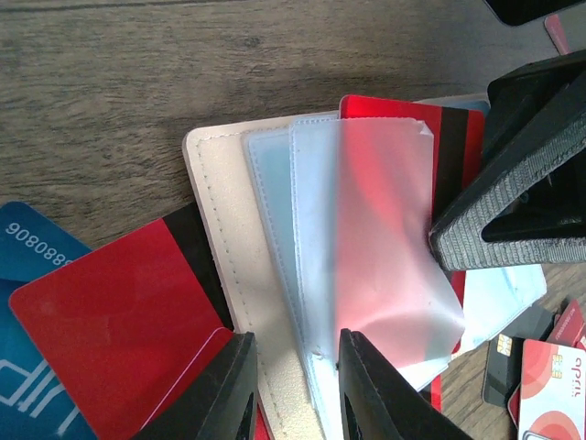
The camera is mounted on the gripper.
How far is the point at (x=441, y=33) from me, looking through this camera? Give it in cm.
16.6 cm.
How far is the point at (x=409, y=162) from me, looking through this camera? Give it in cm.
11.2 cm.
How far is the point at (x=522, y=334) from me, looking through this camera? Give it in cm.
17.5 cm.
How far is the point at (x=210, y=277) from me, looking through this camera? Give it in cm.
9.8 cm.
